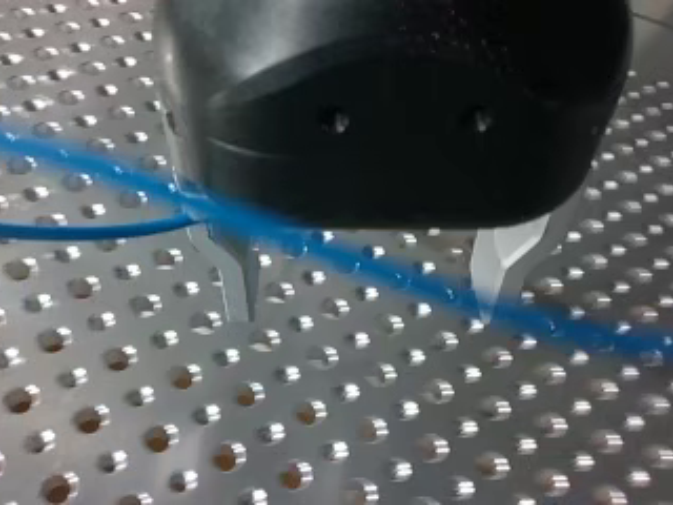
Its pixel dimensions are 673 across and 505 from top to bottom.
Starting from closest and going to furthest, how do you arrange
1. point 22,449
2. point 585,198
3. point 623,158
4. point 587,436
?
point 22,449, point 587,436, point 585,198, point 623,158

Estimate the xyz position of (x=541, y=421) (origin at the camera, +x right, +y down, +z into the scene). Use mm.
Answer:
(68, 56, 213)

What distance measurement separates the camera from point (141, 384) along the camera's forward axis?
0.613 ft

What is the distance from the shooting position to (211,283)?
213 mm

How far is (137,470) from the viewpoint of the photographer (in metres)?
0.172

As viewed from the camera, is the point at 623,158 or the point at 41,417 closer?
the point at 41,417

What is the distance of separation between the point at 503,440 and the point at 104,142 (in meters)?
0.177

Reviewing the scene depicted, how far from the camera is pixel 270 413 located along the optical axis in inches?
7.52

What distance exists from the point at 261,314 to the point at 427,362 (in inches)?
2.29

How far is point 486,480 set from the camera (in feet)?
0.642

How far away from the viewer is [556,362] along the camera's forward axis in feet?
0.752

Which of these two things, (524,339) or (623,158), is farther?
(623,158)

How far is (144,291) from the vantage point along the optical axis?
0.205m

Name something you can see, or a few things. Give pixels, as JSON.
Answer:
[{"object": "blue cable", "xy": [373, 261]}]

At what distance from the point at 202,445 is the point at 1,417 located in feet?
0.181

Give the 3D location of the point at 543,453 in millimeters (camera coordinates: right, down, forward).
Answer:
(66, 64, 207)

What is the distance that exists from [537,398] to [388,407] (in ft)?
0.177

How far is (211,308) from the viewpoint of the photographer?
0.680 feet
